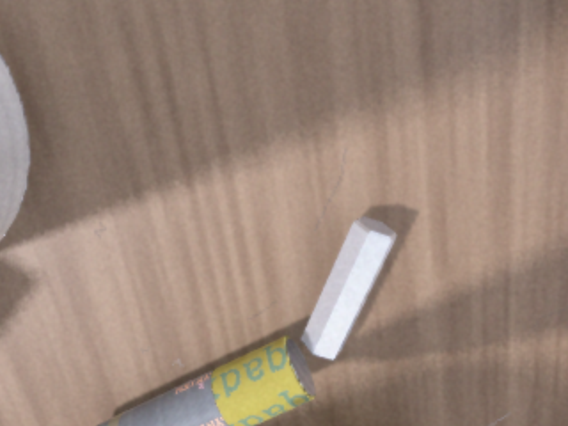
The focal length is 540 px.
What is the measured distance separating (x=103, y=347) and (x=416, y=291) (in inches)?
2.77

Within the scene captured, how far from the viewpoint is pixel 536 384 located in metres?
0.13

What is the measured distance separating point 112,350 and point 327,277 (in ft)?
0.17

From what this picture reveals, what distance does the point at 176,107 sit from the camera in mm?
100

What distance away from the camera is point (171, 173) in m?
0.10

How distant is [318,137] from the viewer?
104 mm

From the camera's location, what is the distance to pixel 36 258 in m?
0.11

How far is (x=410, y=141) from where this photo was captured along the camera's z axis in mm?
105

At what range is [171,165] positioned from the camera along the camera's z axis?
0.343 ft

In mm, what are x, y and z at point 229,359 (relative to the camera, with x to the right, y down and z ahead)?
(-12, 33, 123)

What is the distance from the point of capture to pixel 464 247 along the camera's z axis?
0.377 feet

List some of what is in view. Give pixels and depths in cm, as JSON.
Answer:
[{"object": "battery", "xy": [203, 412], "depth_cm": 11.2}]

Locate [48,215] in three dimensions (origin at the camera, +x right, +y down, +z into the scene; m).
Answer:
(-0.048, 0.001, 0.107)
